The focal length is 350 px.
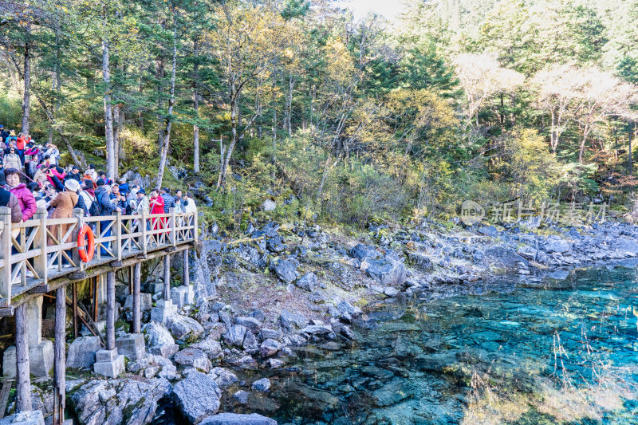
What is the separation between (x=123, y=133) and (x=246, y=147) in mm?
8529

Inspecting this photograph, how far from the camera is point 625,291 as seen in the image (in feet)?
63.7

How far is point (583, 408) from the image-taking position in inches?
327

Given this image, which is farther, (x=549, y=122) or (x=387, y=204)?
(x=549, y=122)

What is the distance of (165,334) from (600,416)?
1139cm

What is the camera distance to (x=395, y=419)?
792 cm

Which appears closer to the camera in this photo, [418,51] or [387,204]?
[387,204]

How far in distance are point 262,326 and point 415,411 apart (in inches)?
240

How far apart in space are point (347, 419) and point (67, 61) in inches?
898

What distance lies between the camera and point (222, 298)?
14.1 m

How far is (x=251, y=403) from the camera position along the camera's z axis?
8.31 metres

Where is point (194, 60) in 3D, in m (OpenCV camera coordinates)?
(-7.81, -9.48, 21.78)

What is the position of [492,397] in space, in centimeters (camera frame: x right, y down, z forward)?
(436, 465, 876)

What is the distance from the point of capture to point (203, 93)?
24.9m

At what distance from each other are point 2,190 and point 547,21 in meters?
53.8

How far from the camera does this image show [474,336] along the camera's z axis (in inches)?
514

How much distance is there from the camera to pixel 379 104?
2825cm

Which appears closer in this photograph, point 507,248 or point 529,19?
point 507,248

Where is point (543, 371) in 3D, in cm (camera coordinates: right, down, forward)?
(654, 465, 1015)

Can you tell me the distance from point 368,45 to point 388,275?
19119 mm

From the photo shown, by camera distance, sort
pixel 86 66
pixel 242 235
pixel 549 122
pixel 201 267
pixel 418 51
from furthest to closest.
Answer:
pixel 549 122
pixel 418 51
pixel 86 66
pixel 242 235
pixel 201 267

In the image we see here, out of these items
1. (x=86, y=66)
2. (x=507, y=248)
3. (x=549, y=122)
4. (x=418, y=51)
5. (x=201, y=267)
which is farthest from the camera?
(x=549, y=122)

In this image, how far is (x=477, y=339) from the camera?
41.8 feet
